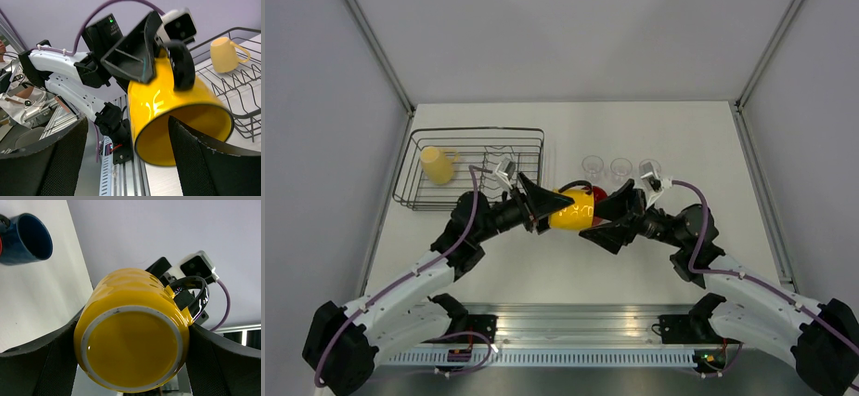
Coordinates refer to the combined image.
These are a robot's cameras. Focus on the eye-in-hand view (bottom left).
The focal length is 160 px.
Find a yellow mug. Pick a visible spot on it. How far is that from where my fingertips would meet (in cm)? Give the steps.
Where the fingertips would meet: pixel (131, 318), depth ≈ 14.9 cm
Yellow mug: pixel (132, 323), depth ≈ 9.5 cm
Ahead = object depth - fingertip depth = 9.5 - 14.9 = -5.4 cm
Right of the fingertips ≈ 0.2 cm
Down from the fingertips ≈ -0.4 cm
Distance = √(ahead² + right² + down²) = √((-5.4)² + 0.2² + (-0.4)²) = 5.4 cm
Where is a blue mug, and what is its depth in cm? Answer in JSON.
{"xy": [28, 239], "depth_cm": 34.3}
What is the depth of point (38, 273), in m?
0.416
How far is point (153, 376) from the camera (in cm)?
10.7
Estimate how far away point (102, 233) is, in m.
0.713
